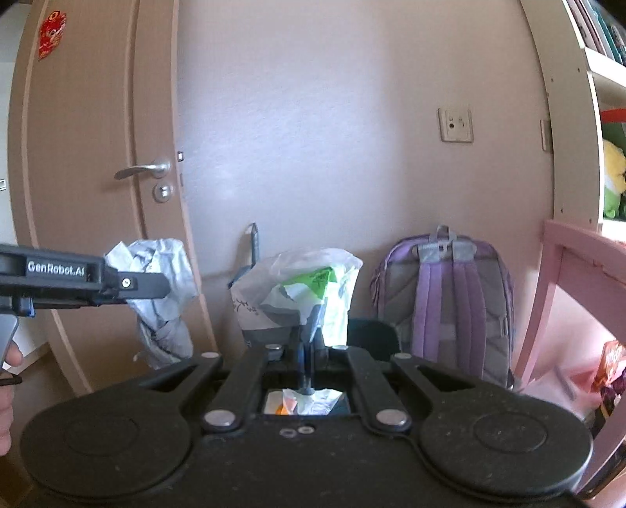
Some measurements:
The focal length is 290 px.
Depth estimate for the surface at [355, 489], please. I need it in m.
0.037 m.
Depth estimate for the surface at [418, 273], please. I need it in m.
0.599 m.
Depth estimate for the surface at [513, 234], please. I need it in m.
0.613 m.
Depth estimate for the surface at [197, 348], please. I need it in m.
0.808 m.
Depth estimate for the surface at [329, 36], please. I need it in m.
0.561 m.
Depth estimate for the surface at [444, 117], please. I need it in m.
0.574 m.
